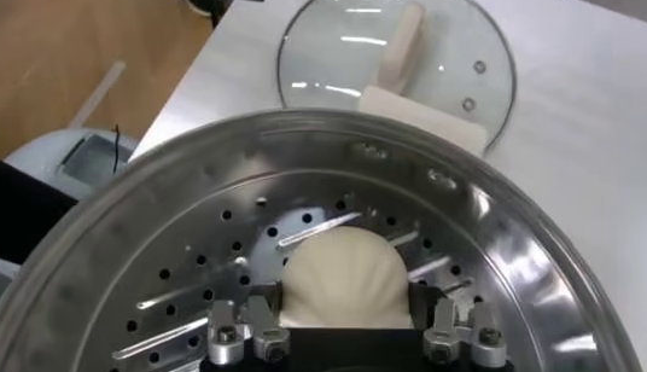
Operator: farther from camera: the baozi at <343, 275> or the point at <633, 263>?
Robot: the point at <633, 263>
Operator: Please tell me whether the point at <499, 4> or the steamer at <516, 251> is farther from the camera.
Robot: the point at <499, 4>
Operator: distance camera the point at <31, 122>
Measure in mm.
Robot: 1329 millimetres
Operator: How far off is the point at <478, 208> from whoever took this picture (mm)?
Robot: 220 millimetres
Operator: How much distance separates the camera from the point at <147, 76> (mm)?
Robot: 1383 millimetres
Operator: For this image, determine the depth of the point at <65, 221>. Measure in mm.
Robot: 195 millimetres
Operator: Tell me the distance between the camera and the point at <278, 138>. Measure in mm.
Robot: 222 millimetres
